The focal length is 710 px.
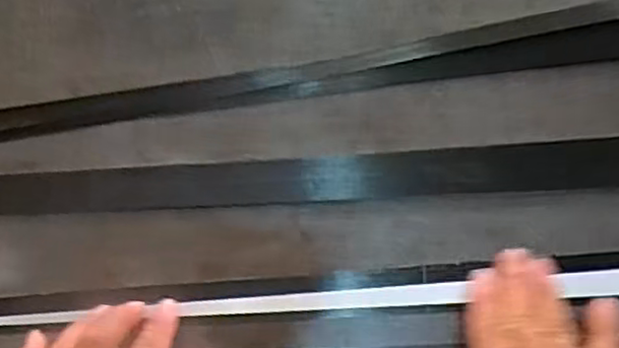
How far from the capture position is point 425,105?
17.79 inches

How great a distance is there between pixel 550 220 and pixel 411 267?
0.294 feet

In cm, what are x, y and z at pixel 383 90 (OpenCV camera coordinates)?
(4.5, -5.1, 45.4)

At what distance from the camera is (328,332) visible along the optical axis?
40.8 centimetres

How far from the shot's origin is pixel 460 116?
0.45 metres

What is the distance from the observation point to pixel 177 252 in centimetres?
41.9

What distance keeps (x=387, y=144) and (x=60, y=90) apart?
209mm

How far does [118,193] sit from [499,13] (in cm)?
26.4

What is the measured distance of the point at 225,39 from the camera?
457 mm

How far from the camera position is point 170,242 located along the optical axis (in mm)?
420

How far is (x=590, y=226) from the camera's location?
1.425ft

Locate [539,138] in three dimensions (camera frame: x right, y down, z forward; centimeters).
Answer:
(13.9, -2.1, 45.0)

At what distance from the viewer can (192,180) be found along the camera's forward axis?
0.43m

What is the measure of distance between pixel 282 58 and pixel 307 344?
0.589 feet

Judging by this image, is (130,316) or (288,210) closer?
(130,316)

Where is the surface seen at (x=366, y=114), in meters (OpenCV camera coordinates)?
(0.034, -0.036, 0.449)

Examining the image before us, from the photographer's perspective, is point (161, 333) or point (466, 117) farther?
point (466, 117)

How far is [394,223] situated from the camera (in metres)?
0.44

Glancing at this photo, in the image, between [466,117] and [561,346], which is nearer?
[561,346]

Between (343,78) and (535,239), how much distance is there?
15.2 centimetres

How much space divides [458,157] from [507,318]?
0.10 meters
